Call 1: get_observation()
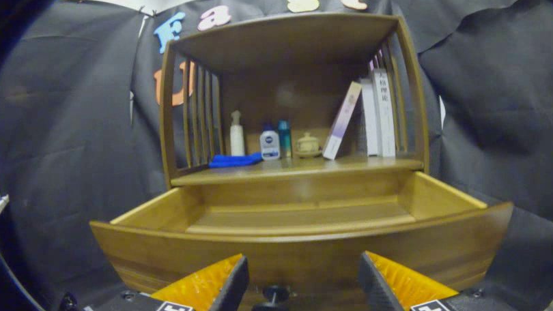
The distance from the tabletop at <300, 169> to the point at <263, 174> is 0.074 m.
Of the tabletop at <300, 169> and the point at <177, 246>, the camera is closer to the point at <177, 246>.
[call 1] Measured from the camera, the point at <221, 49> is 0.540 m away.
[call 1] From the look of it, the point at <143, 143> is 1.129 m from the camera.
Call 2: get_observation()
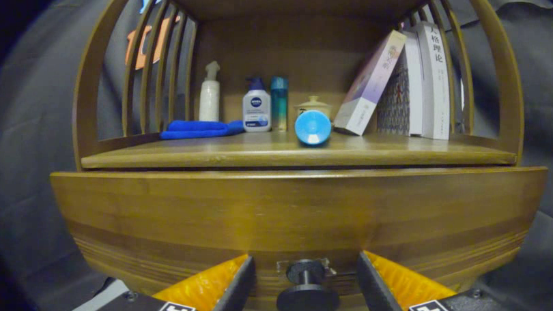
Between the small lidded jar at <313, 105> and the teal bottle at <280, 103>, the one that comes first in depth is the small lidded jar.
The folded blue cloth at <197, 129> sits 0.382 m from the camera.
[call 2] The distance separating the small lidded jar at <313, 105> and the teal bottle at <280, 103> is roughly 0.092 m.
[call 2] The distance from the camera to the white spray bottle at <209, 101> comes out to 0.463 m.
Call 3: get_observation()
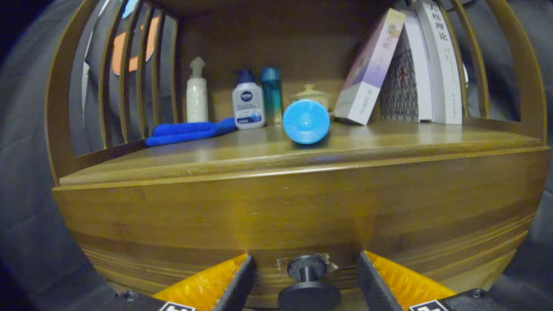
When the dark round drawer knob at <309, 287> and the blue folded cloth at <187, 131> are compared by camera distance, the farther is the blue folded cloth.
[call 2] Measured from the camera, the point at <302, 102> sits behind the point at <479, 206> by 0.372 m.
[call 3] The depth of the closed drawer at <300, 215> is 0.123 m.
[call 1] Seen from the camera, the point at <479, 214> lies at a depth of 0.138 m.
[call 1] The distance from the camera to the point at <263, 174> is 0.408 m.
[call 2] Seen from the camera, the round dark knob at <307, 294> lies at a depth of 0.097 m.
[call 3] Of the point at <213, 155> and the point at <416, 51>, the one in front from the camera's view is the point at <213, 155>.
